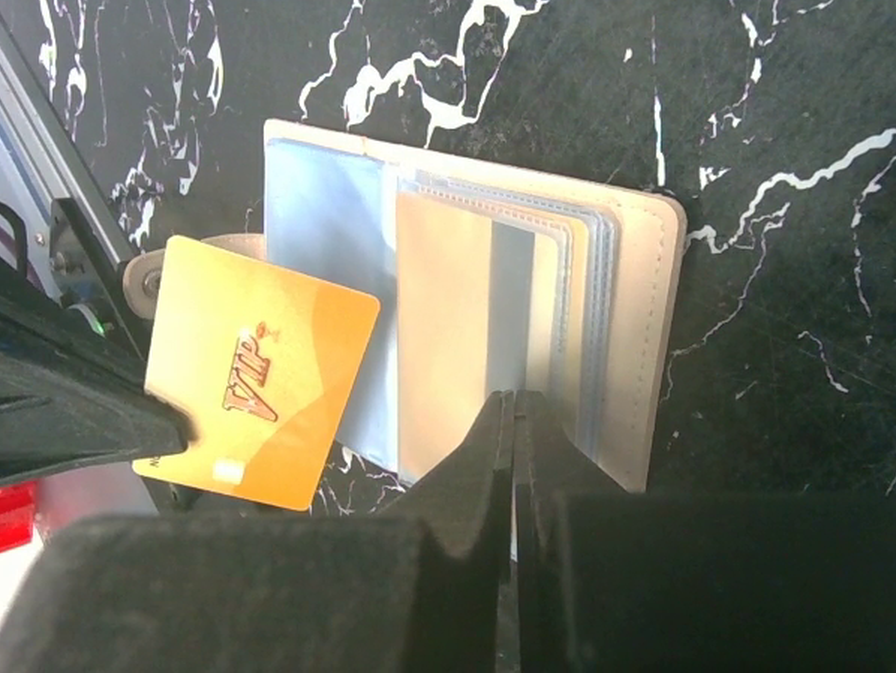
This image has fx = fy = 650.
Q: Next: the tan bifold card holder at x=513, y=261 or the thin orange-yellow plastic credit card at x=261, y=329, which is closer to the camera? Answer in JSON.
A: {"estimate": "tan bifold card holder"}
Q: I'm about to grab the thin orange-yellow plastic credit card at x=261, y=329. How wide is it? [meters] Answer in JSON.
A: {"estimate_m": 0.054}
Q: Please compute the straight-line distance between the thin orange-yellow plastic credit card at x=261, y=329 and the tan bifold card holder at x=513, y=261. [meters] Answer in JSON.
A: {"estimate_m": 0.074}
